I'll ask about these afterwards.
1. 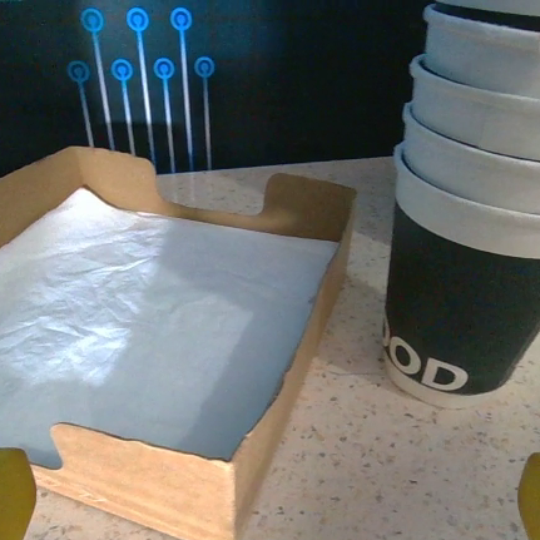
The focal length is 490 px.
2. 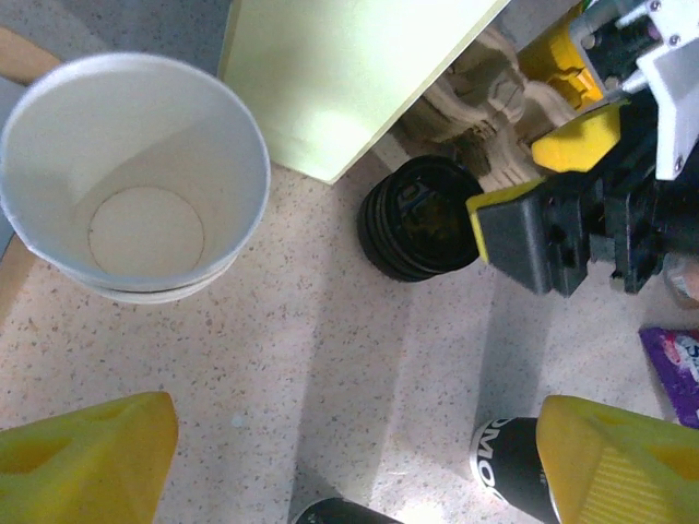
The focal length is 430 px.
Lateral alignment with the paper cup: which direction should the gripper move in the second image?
Left.
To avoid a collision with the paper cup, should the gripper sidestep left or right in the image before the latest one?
Left.
